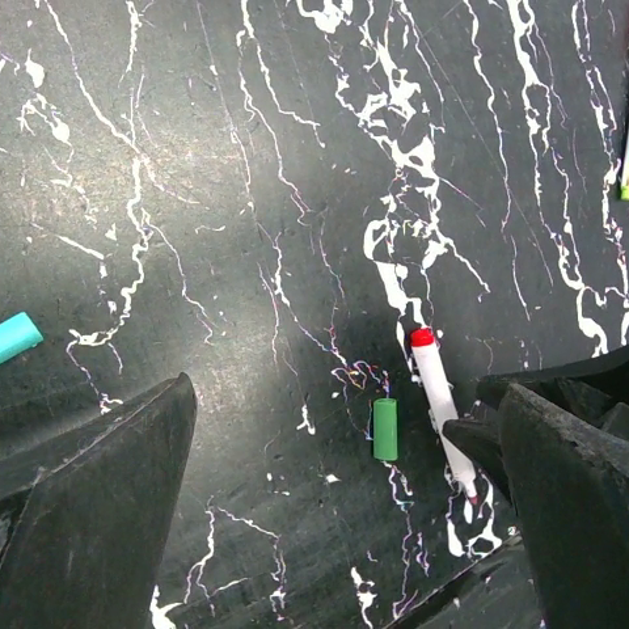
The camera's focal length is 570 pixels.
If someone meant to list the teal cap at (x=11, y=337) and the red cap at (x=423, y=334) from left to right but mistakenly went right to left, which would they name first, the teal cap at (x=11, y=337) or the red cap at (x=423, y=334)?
The red cap.
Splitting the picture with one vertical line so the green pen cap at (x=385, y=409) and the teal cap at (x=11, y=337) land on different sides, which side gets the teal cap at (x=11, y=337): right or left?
Left.
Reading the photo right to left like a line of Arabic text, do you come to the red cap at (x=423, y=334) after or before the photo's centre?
Before.
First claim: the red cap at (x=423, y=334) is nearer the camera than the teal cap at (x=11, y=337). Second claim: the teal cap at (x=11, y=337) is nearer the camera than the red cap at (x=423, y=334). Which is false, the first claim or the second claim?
The first claim.
